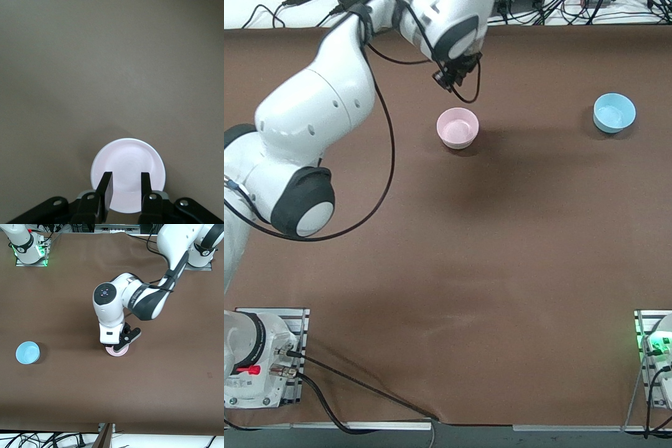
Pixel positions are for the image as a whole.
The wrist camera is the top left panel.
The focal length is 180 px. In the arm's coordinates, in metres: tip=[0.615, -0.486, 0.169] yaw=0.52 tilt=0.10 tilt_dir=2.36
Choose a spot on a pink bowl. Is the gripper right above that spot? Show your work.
Pink bowl: at (127, 156)
Going straight down, the gripper lands at: (134, 148)
Gap right in the picture ≈ -0.015 m
Gap up in the picture ≈ -0.014 m
Picture right, in the arm's axes = (cos(yaw), sin(yaw)) = (cos(0.52), sin(0.52)) = (0.868, 0.497)
Picture up, in the arm's axes = (-sin(yaw), cos(yaw)) = (-0.497, 0.868)
Move = gap right · picture right + gap up · picture up = -0.015 · (0.868, 0.497) + (-0.014) · (-0.497, 0.868) = (-0.006, -0.020) m
Goal = tip + move = (0.615, -0.486) + (-0.006, -0.020) = (0.609, -0.506) m
Distance to move = √((-0.006)² + (-0.020)²) = 0.021 m
Lined up (within 0.02 m)? 0.021 ≥ 0.02, so no
